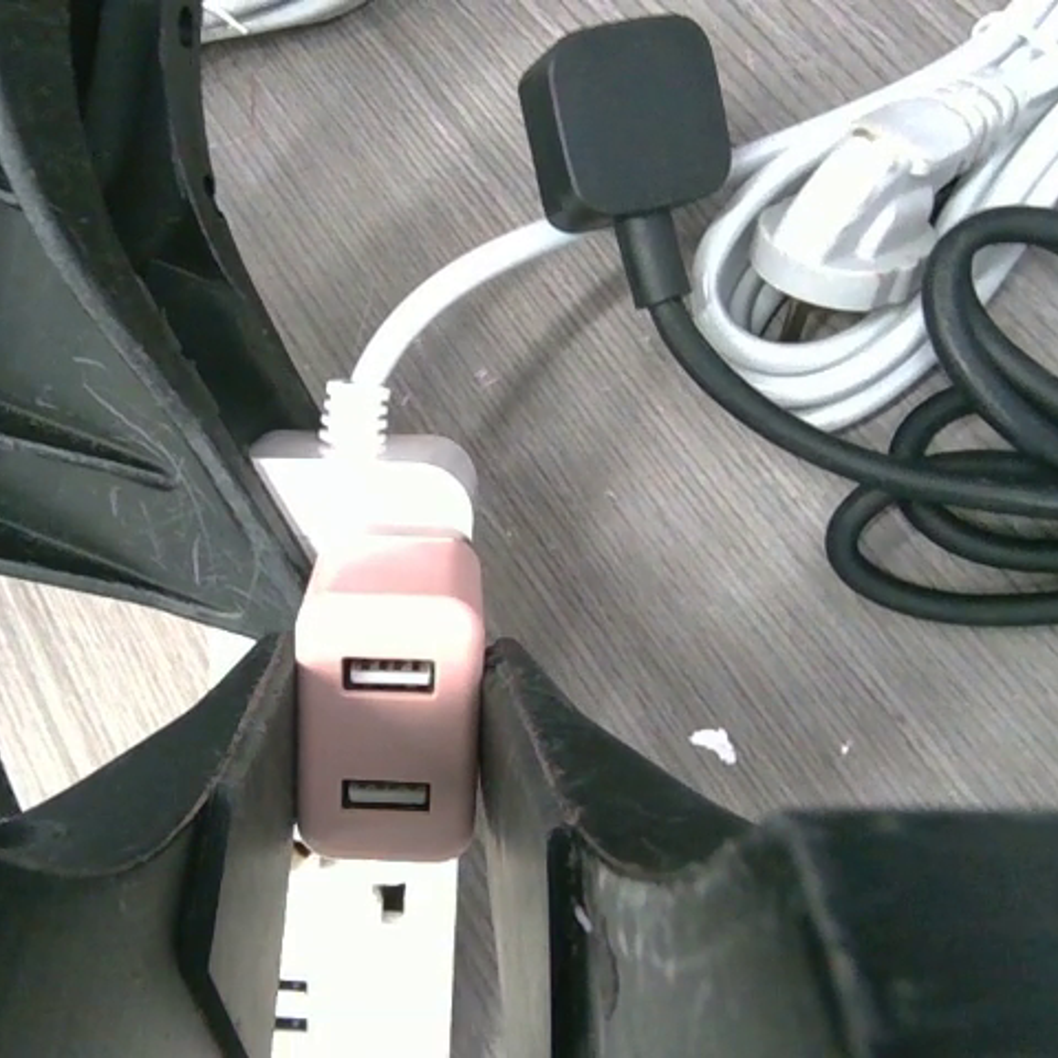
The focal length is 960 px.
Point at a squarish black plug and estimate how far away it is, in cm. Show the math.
Location: (613, 122)
Endpoints: (539, 184), (731, 143)
Size in the image = sqrt((731 - 539)^2 + (184 - 143)^2) = 196 px
Real size ≈ 3.8 cm
Distance from the camera = focal length * real size / size in the image = 960 * 3.8 / 196 = 18.6 cm
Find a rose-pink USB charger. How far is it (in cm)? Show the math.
Location: (384, 664)
Endpoints: (390, 532), (390, 856)
Size in the image = 856 - 532 = 324 px
Real size ≈ 4.7 cm
Distance from the camera = focal length * real size / size in the image = 960 * 4.7 / 324 = 13.9 cm
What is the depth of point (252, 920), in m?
0.09
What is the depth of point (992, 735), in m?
0.19
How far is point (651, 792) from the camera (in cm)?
8.4
